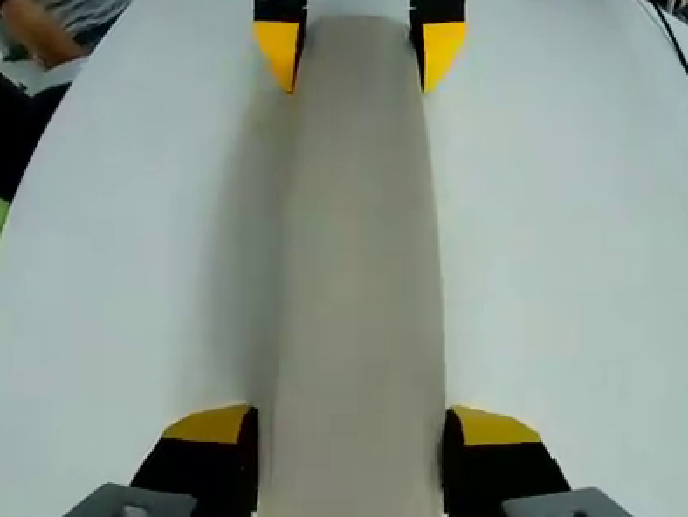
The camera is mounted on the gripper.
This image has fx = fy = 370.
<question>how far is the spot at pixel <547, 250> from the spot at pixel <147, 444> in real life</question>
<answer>18.7 cm</answer>
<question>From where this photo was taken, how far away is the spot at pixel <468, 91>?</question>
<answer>18.0 cm</answer>
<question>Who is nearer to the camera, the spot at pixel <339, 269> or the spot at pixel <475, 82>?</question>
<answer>the spot at pixel <339, 269></answer>
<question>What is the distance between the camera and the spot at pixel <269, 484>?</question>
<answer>8.5 cm</answer>
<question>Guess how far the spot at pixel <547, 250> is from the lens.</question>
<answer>14.7 cm</answer>
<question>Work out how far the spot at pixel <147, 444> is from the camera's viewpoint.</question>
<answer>11.6 cm</answer>
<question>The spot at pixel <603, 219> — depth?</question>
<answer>15.3 cm</answer>
